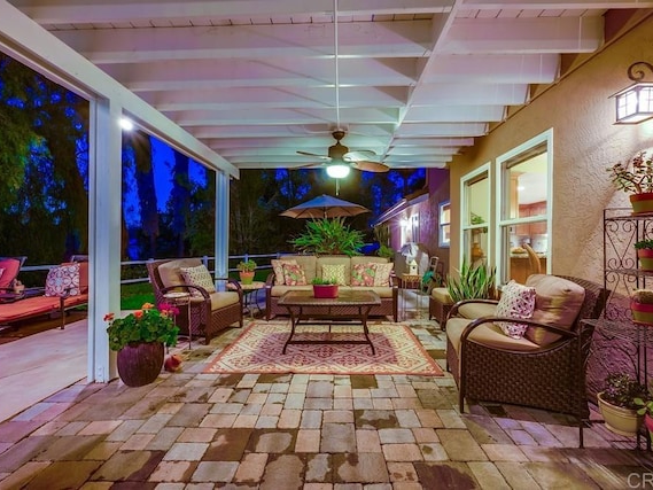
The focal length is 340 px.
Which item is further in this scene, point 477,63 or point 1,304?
point 1,304

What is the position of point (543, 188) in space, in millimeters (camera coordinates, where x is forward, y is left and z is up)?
(6273, -4026, 1044)

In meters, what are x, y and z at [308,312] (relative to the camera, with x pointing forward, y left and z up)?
(4.54, 0.24, -0.90)

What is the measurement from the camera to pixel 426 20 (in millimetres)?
2681

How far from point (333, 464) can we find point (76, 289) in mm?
4997

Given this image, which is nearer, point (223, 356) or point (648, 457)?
point (648, 457)

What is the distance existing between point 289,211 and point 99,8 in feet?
16.4

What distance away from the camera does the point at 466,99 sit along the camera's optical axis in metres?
3.70

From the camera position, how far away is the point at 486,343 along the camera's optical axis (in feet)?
8.02

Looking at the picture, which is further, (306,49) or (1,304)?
(1,304)

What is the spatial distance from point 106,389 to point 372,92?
382cm

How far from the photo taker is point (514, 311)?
8.54 feet

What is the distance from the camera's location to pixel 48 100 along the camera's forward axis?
632 cm

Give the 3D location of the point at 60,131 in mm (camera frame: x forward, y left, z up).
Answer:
(6616, 5088, 2174)

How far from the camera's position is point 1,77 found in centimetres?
525

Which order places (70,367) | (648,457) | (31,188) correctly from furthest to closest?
(31,188) → (70,367) → (648,457)

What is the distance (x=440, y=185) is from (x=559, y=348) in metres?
5.91

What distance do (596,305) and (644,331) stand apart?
39 cm

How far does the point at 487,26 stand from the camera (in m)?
2.64

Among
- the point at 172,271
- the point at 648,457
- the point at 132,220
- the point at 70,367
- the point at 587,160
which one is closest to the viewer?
the point at 648,457

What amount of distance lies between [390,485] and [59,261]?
7.99 meters

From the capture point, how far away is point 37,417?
2.39 m

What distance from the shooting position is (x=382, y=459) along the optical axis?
74.6 inches
